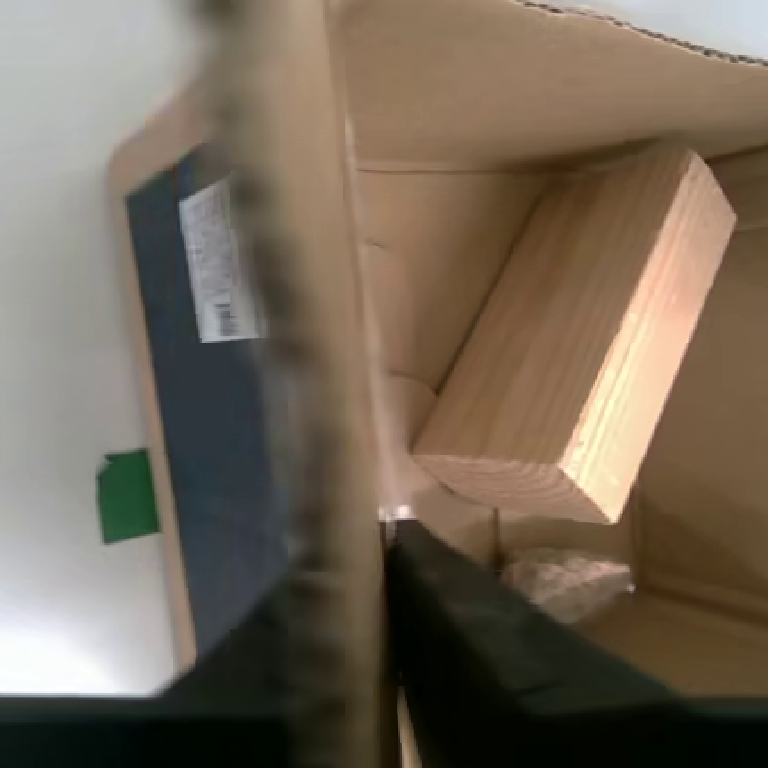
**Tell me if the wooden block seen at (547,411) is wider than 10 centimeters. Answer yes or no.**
no

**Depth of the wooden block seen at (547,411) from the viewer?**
approx. 20.3 centimeters

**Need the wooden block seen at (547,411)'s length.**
approx. 12.9 centimeters

